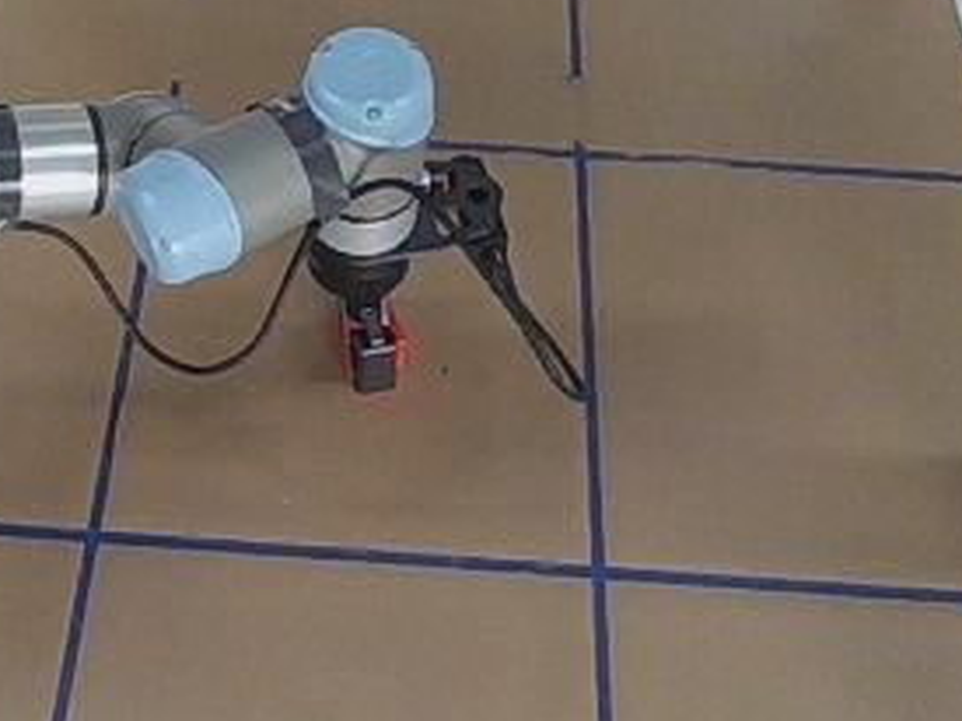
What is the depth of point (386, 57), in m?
0.755
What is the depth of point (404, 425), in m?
1.078
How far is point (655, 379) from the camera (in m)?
1.101
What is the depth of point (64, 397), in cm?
109.2
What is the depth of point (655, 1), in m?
1.352
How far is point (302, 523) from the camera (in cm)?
102.9
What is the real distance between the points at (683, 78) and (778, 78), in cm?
9.5
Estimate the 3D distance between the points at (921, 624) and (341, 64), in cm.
64.3
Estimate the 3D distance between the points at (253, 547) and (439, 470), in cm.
16.2
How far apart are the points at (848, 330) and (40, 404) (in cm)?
70.1
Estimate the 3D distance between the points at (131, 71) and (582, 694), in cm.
71.4
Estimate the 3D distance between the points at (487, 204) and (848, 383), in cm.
42.3
